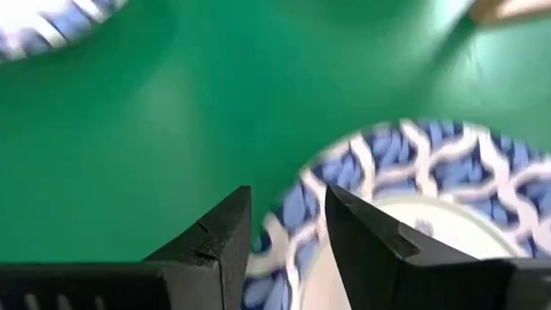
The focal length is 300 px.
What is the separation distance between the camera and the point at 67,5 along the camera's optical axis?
0.149m

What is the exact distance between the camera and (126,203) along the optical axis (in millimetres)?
154

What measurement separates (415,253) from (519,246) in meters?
0.129

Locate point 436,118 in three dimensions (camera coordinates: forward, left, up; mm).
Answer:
(195, -105, 24)

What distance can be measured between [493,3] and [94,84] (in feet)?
0.928

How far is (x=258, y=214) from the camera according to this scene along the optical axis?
0.159 meters

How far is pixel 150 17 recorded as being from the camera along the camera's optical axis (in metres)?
0.200

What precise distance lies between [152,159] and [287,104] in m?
0.087

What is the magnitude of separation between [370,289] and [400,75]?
0.556ft

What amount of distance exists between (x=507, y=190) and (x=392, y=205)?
0.204ft

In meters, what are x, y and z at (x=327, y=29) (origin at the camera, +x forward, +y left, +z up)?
(0.213, -0.037, 0.091)

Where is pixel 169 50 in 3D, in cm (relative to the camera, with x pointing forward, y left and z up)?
(19.2, 7.0, 6.9)

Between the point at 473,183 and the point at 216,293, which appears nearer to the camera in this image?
the point at 216,293

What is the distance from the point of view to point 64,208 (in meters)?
0.150

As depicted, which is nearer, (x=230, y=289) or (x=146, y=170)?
(x=230, y=289)

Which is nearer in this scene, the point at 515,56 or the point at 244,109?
the point at 244,109

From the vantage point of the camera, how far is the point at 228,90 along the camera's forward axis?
18.6 centimetres

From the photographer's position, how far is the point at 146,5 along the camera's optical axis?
0.204 metres

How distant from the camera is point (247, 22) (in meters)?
0.208

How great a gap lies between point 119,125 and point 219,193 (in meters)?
0.072

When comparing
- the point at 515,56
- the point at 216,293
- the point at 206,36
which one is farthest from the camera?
the point at 515,56

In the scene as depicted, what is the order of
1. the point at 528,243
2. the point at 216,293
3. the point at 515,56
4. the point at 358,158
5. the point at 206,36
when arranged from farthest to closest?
the point at 515,56, the point at 206,36, the point at 528,243, the point at 358,158, the point at 216,293

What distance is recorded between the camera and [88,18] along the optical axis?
0.159 metres
